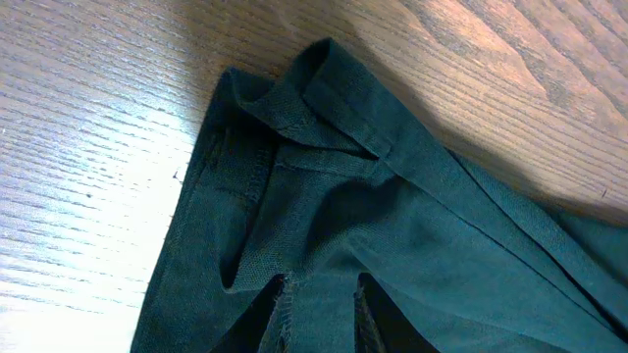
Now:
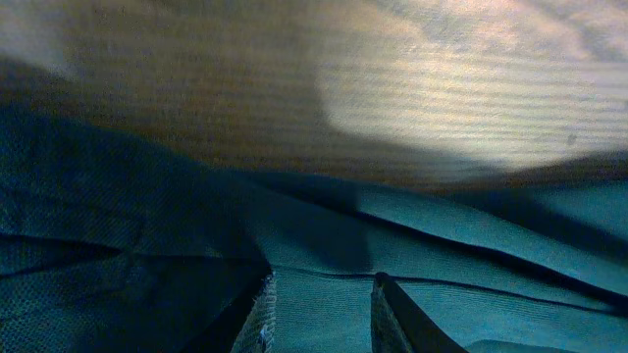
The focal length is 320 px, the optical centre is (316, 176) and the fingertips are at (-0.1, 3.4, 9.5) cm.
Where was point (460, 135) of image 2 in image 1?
[542, 166]
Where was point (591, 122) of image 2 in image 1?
[619, 186]
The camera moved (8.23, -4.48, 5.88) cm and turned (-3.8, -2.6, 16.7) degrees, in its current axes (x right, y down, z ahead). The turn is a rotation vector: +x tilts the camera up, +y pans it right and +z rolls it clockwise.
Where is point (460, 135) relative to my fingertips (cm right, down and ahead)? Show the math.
Match in image 1: (542, 166)
Lens distortion: small
Corrected for the turn = (542, 166) rotated by (3.8, 2.6, -16.7) degrees = (551, 75)
Parallax in x = 551 - 460 = 91 px
Pixels from centre = 551 - 316 = 235 px
Depth = (focal length · move right - pixels from centre · move ahead) / parallax = (320 · 8.23 - 235 · 5.88) / 91 = (2633.6 - 1381.8) / 91 = 1251.8 / 91 = 13.8 cm
Right of the camera = (x - centre x) · depth / focal length = (460 - 316) · 13.8 / 320 = 6.2 cm
Down from the camera = (y - centre y) · depth / focal length = (135 - 176) · 13.8 / 320 = -1.8 cm
From the fingertips = (right, down, depth) - fingertips = (6.2, -1.8, 13.8) - (-0.1, 3.4, 9.5) = (6.3, -5.2, 4.3) cm
Between the fingers? no
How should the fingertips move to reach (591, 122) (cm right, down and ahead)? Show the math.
Match in image 1: (619, 186)
Lens distortion: small
Corrected for the turn = (619, 186) rotated by (3.8, 2.6, -16.7) degrees = (637, 70)
Parallax in y = 70 - 122 = -52 px
Pixels from centre = 70 - 176 = -106 px
Depth = (focal length · move down - pixels from centre · move ahead) / parallax = (320 · (-4.48) - (-106) · 5.88) / (-52) = (-1433.6 - (-623.28)) / (-52) = -810.32 / (-52) = 15.6 cm
Right of the camera ≈ 13.6 cm
Down from the camera ≈ -2.7 cm
From the fingertips = (right, down, depth) - fingertips = (13.6, -2.7, 15.6) - (-0.1, 3.4, 9.5) = (13.7, -6.1, 6.1) cm
Between the fingers? no
